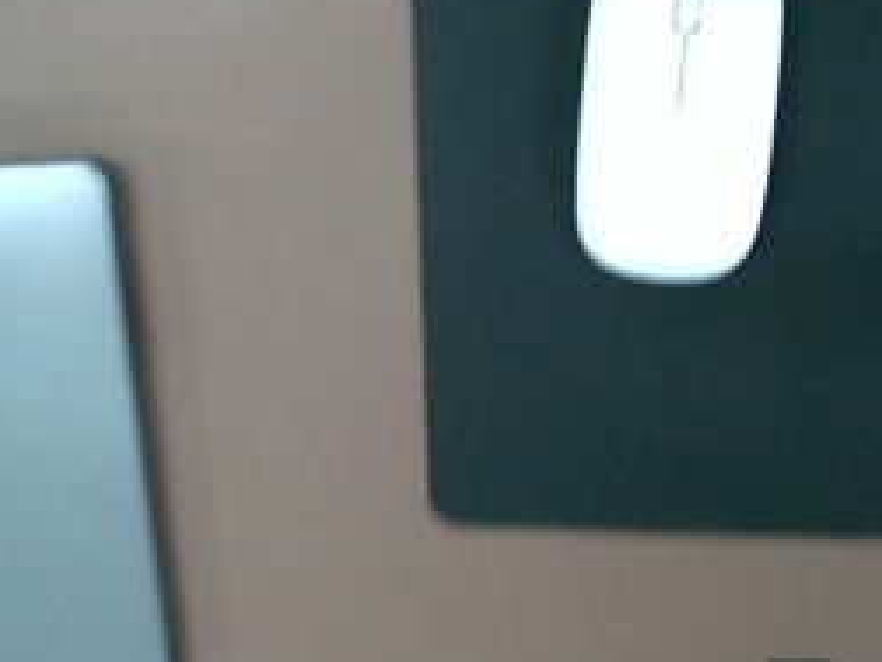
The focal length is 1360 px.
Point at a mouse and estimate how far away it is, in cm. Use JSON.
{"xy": [691, 1], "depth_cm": 40.2}
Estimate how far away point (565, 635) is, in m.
0.480
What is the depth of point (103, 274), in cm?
46.2
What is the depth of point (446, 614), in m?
0.485
